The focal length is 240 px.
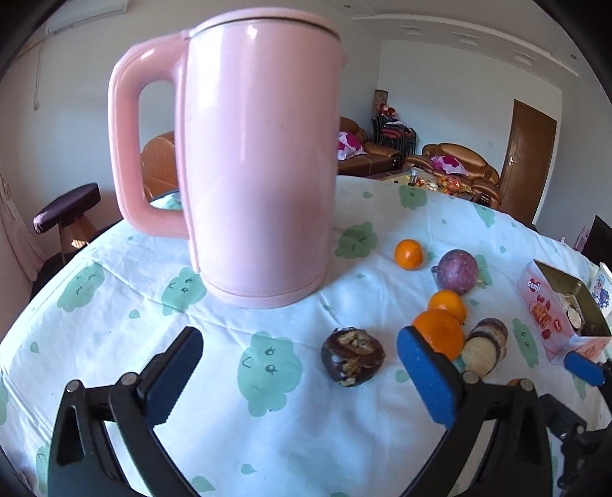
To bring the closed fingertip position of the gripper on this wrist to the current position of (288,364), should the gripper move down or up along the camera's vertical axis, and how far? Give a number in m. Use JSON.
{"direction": "down", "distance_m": 0.038}

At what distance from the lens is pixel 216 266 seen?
0.602 feet

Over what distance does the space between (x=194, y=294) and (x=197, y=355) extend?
120 mm

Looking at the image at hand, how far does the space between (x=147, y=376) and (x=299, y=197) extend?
0.479 ft

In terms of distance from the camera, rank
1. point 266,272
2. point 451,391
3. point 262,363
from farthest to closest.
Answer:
point 266,272 > point 262,363 > point 451,391

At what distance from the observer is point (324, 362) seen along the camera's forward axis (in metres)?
0.15

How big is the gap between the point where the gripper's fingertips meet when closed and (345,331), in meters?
0.04

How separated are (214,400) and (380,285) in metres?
0.18

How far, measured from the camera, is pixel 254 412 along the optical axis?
124 millimetres

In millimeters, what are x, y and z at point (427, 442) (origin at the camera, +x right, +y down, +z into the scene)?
(85, 119, 102)

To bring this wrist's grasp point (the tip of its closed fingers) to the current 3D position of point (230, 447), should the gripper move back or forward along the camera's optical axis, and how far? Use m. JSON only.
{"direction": "back", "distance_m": 0.028}

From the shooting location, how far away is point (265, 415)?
0.12m

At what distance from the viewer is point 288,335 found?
177mm

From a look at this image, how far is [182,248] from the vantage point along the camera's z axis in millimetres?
248

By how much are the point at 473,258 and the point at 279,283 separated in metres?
0.20

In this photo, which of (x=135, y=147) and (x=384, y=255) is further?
(x=384, y=255)

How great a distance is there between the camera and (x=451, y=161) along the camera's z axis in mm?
2679

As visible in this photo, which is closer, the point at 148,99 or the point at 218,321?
the point at 218,321

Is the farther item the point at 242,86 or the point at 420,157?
the point at 420,157

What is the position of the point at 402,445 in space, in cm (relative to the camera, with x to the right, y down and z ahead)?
(6.6, 11.7, 10.4)

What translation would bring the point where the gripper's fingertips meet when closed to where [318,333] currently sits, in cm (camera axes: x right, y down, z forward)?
(1.5, 2.2, 4.9)

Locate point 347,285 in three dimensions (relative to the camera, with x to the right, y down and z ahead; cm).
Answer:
(4.7, 2.3, 22.5)

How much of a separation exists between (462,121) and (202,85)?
175.72 inches

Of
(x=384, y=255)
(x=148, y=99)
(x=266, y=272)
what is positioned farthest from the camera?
(x=148, y=99)

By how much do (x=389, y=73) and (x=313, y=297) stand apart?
16.135 ft

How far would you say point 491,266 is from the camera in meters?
0.25

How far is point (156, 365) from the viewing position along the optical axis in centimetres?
6.9
